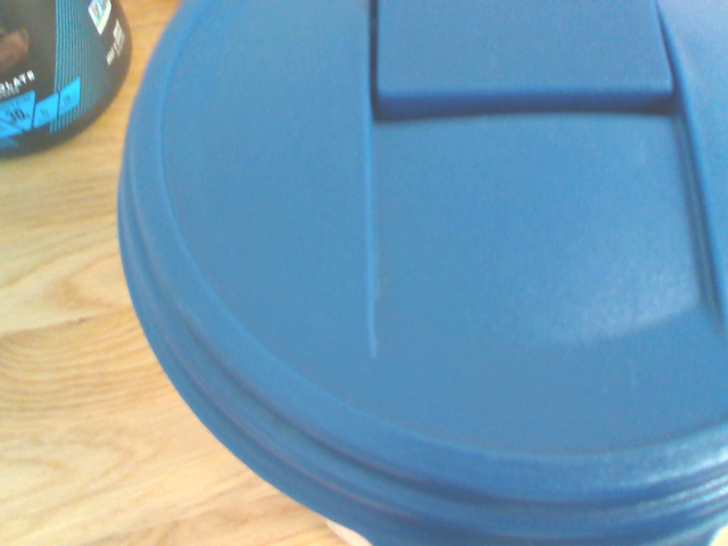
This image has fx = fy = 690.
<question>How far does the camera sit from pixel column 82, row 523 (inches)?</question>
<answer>11.0 inches</answer>
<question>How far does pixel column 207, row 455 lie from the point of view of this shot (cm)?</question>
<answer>28.8 centimeters</answer>
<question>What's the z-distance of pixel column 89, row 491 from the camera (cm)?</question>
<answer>28.4 centimeters</answer>
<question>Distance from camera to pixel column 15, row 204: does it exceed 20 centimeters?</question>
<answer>yes</answer>
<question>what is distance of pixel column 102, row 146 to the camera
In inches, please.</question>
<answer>14.2 inches</answer>
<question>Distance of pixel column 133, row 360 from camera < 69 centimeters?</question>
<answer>yes</answer>
